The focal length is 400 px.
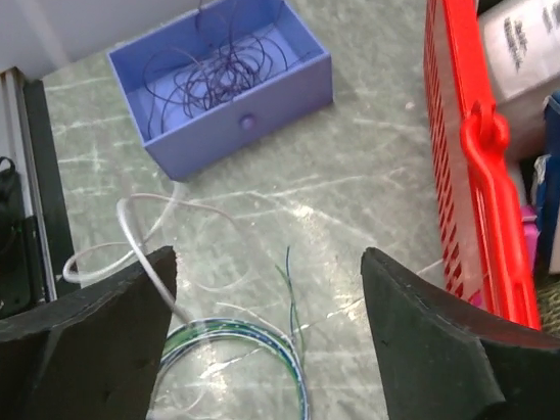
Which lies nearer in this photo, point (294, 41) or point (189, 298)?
point (189, 298)

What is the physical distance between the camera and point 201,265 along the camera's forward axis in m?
0.43

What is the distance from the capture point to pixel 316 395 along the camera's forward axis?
0.36 m

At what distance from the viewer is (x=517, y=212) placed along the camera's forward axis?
0.527ft

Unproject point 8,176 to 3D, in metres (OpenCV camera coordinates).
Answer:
(-0.354, -0.044, 0.521)

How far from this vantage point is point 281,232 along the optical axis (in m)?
0.44

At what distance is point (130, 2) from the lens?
60.3 centimetres

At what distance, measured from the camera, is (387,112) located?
0.48m

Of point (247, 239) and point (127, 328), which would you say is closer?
point (127, 328)

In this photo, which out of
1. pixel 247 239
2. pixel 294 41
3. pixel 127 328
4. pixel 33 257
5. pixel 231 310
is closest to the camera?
pixel 127 328

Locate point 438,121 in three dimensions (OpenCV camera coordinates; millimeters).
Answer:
(148, -83, 371)

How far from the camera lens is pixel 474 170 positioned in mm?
175

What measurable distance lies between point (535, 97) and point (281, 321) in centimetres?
28.2

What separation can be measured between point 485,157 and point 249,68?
41.8 cm

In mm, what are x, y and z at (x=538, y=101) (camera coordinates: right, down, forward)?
(157, -66, 241)

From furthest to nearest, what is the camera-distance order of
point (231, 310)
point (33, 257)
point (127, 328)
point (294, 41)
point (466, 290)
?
1. point (294, 41)
2. point (33, 257)
3. point (231, 310)
4. point (466, 290)
5. point (127, 328)

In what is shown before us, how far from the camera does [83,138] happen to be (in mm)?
542

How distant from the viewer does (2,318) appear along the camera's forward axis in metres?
0.44

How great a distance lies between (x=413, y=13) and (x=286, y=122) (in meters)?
0.24

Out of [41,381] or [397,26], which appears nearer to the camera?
[41,381]

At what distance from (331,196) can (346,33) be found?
0.821 feet

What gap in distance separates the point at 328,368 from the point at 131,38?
22.35 inches

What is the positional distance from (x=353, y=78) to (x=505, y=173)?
0.37 metres
